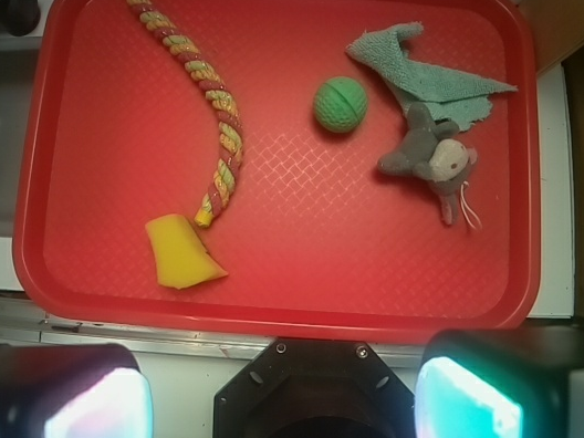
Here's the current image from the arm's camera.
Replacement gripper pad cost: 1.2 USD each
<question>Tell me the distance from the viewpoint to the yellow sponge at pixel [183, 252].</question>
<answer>approximately 25.4 centimetres</answer>
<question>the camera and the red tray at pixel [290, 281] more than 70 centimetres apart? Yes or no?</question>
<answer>no</answer>
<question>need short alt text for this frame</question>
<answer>Rope, ball, plush toy and yellow piece on red tray</answer>
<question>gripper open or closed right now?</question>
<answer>Open, jaws apart</answer>
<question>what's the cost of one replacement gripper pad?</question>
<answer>One replacement gripper pad costs 1.2 USD.</answer>
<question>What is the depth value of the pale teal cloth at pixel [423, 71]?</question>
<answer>approximately 29.0 centimetres</answer>
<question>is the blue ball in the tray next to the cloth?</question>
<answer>The ball in the tray is green, not blue, and it's to the left of the teal cloth.</answer>
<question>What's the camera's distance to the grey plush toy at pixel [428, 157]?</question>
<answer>approximately 26.5 centimetres</answer>
